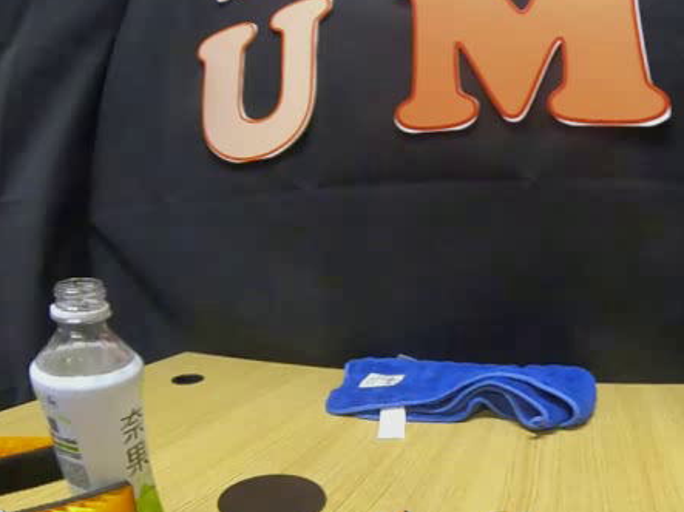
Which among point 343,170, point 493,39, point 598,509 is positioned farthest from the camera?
point 343,170

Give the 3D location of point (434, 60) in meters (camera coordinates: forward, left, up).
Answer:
(0.632, -0.115, 0.310)

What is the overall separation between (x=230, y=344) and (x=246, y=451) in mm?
384

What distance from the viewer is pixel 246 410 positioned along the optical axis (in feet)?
2.023

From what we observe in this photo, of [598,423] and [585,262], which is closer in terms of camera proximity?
[598,423]

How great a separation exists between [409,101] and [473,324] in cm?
36.2

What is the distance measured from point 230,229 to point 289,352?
25.5 centimetres

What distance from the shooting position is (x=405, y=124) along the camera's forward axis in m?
0.659

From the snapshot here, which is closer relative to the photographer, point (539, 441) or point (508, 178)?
point (539, 441)

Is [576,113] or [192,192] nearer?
[576,113]

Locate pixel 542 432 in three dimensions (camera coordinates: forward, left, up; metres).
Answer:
(0.467, -0.210, -0.215)

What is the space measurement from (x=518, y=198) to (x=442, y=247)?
0.127 meters

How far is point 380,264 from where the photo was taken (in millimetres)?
703

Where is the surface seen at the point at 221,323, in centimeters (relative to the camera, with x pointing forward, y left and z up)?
(86.8, 22.0, -13.1)

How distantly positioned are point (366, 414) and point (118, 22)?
4.167 ft

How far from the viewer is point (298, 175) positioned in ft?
2.482

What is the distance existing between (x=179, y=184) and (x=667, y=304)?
837 millimetres

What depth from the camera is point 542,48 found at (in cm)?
55.0

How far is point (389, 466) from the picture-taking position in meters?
0.434

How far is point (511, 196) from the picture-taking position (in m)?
0.595

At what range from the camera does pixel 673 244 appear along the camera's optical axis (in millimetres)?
490

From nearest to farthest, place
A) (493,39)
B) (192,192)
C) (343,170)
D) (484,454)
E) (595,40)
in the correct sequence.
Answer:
(484,454), (595,40), (493,39), (343,170), (192,192)

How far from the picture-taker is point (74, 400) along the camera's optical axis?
20.0 cm
